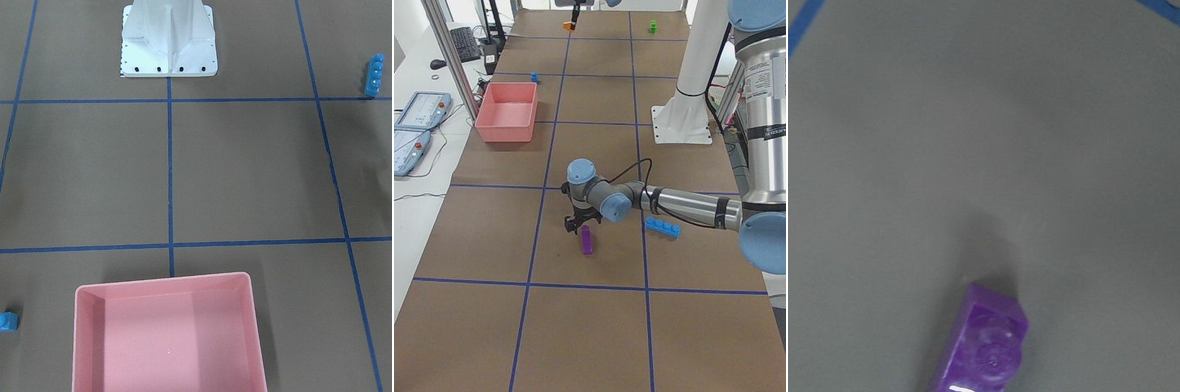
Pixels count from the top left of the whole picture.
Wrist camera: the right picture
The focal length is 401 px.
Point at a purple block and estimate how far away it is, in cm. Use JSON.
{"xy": [987, 349], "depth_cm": 18.9}
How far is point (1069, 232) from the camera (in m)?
0.228
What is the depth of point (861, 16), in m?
0.221
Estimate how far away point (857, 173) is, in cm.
22.5
